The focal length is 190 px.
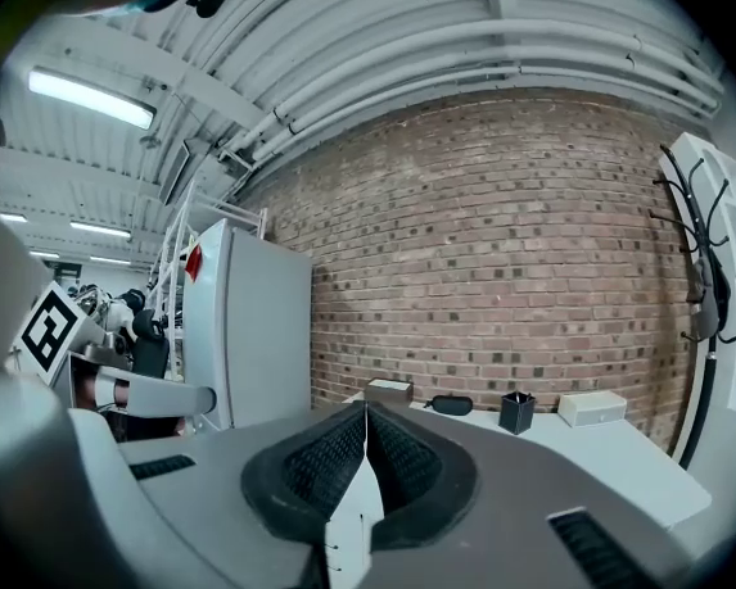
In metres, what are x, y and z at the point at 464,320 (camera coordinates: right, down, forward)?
(0.415, 0.108, 0.782)

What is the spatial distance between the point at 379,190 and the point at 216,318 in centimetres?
103.0

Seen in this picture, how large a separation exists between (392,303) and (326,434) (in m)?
0.88

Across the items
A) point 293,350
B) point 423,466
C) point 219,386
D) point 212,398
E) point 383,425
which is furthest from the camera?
point 293,350

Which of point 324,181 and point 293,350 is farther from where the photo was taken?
point 324,181

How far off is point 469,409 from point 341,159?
5.360 feet

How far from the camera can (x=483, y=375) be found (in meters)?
0.71

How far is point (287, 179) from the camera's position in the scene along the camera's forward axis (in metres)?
1.50

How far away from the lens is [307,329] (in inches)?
41.66

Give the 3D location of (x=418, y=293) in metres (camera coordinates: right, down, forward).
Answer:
(0.234, -0.007, 0.891)

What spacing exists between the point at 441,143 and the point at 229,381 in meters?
1.56

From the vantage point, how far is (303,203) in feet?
4.39

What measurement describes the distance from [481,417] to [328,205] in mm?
1417

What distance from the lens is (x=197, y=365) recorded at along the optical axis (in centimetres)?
67.4

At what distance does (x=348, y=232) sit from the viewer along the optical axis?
111.3cm

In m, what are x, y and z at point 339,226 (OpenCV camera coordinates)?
(-0.171, -0.417, 1.151)

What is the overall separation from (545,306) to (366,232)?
92.6 centimetres

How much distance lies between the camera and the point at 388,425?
0.09m

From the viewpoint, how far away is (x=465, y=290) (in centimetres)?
79.6

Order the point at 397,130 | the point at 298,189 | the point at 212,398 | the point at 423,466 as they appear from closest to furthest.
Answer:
the point at 423,466 → the point at 212,398 → the point at 397,130 → the point at 298,189

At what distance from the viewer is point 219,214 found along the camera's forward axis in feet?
3.87

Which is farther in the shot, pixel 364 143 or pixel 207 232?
pixel 364 143
